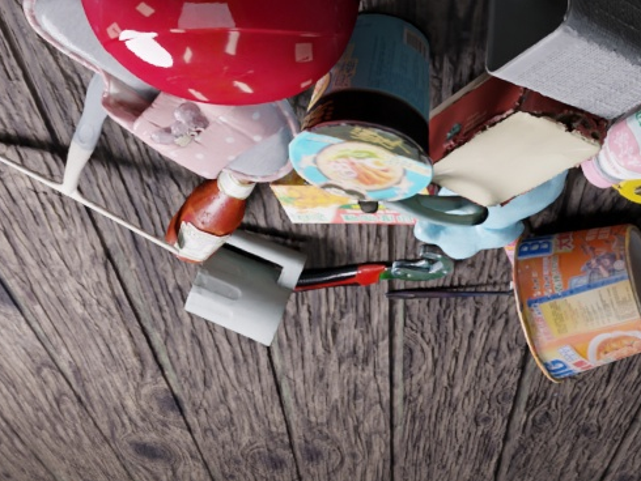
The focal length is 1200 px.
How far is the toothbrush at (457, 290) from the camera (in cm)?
134.6
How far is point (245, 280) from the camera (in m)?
1.275
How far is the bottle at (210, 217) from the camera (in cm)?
118.4
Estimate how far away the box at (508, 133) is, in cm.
95.7
